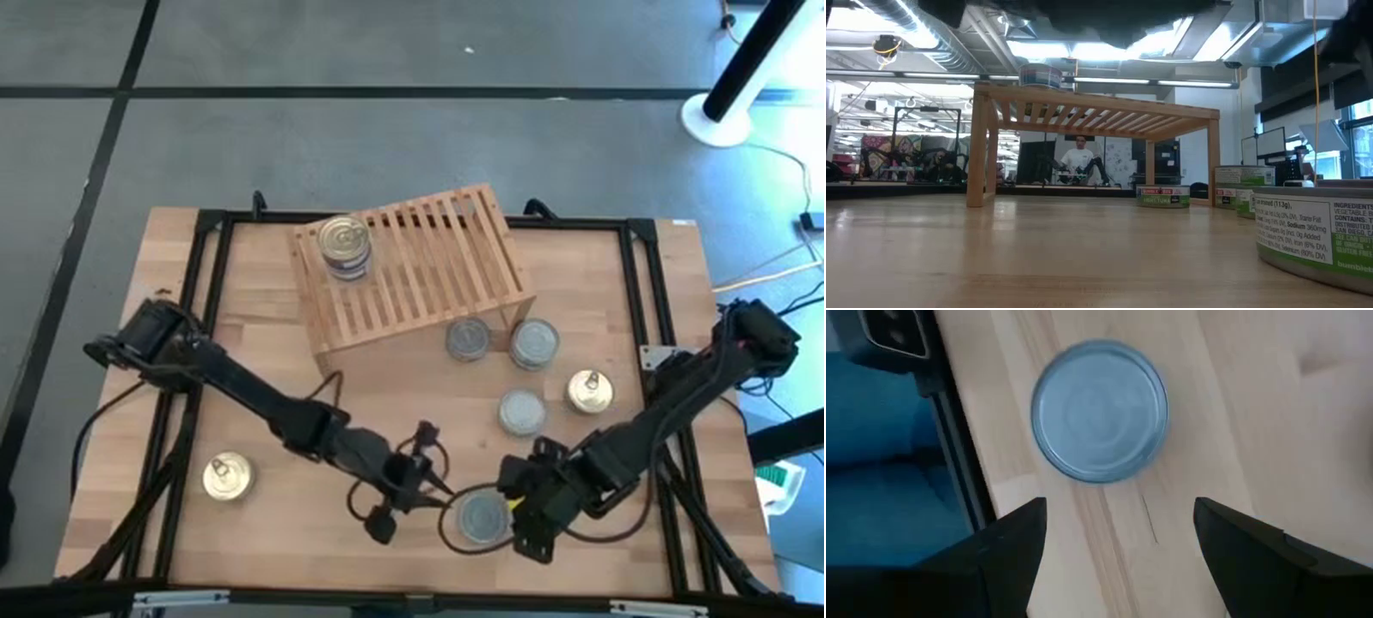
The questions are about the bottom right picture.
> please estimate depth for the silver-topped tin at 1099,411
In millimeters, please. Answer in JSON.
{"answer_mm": 176}
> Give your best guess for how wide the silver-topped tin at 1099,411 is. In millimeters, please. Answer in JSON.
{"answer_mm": 87}
